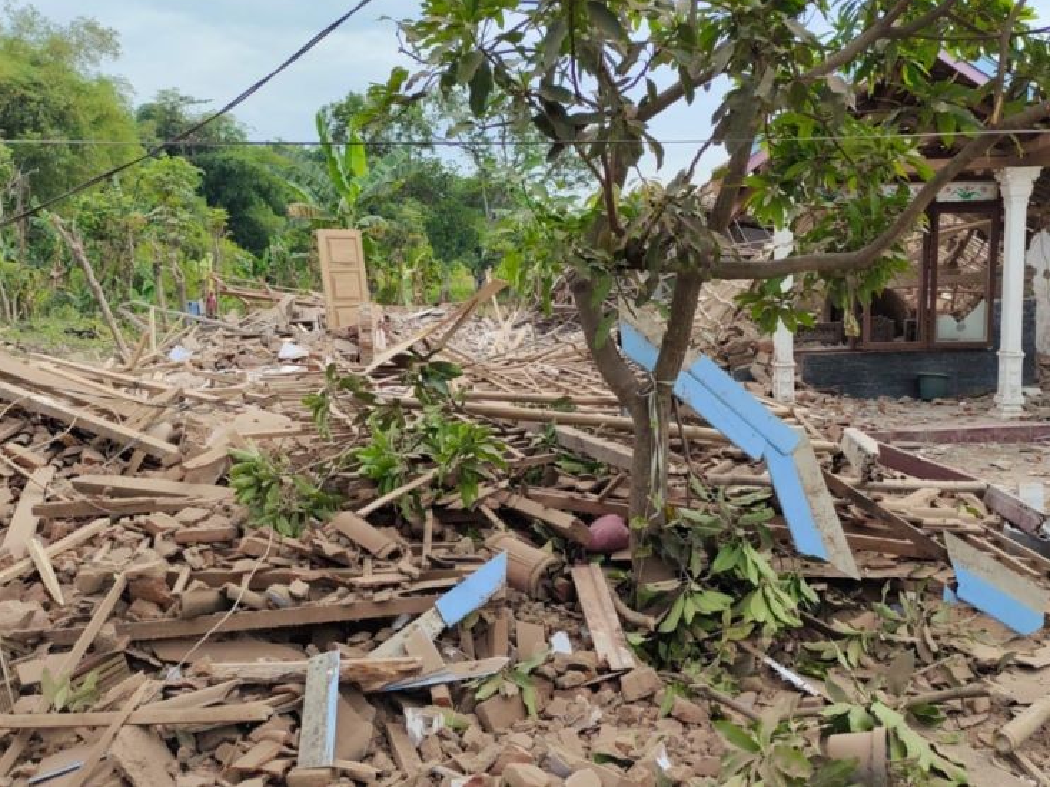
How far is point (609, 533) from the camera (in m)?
4.590
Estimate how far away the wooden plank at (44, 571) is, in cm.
427.5
